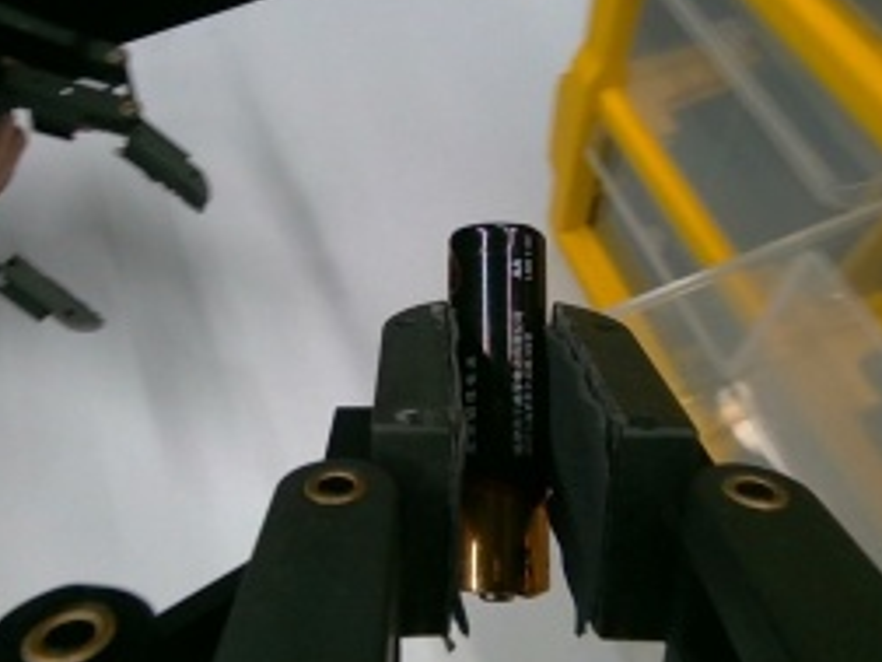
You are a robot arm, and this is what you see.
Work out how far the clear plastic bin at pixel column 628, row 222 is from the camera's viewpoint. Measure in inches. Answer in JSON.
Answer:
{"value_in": 12.0}
